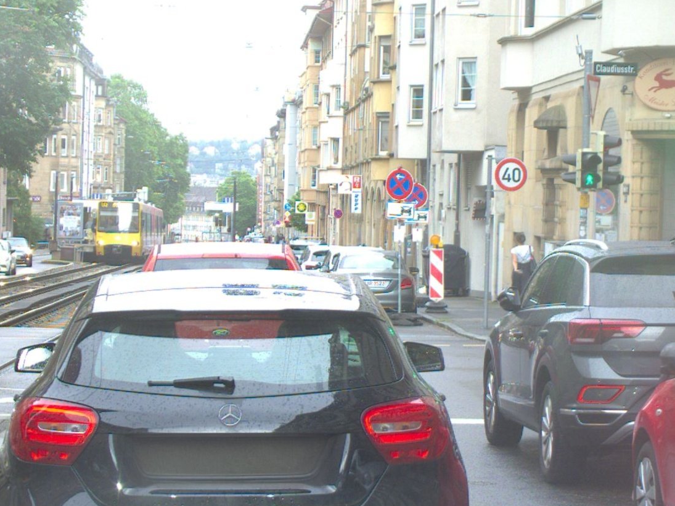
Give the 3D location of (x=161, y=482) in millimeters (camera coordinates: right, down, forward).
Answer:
(-608, 791, 7292)

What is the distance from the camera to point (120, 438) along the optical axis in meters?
7.33

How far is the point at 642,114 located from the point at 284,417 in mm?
29151

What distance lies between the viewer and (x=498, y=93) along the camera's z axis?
55.9 m

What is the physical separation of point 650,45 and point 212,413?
27317mm

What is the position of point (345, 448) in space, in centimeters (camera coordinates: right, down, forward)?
(3, 67, 734)

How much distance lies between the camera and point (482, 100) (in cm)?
5644

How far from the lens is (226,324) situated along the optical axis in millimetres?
7519

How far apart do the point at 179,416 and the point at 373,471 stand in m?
0.70

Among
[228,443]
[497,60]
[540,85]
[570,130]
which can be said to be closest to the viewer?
[228,443]

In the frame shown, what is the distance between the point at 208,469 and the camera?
7.30 m

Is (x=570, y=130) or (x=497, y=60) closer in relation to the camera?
(x=570, y=130)

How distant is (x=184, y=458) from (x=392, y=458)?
733 mm

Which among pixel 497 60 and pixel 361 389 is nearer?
pixel 361 389

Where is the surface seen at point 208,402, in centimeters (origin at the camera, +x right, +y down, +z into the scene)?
(-45, 52, 733)

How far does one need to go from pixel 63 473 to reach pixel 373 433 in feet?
3.58

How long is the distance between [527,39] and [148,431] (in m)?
41.0

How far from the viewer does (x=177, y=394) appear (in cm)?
734

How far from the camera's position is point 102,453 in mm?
7282

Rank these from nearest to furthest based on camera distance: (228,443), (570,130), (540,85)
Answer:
(228,443), (570,130), (540,85)

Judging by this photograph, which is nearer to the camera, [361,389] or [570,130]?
[361,389]

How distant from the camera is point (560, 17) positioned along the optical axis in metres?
46.3

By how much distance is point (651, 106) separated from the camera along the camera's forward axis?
1365 inches
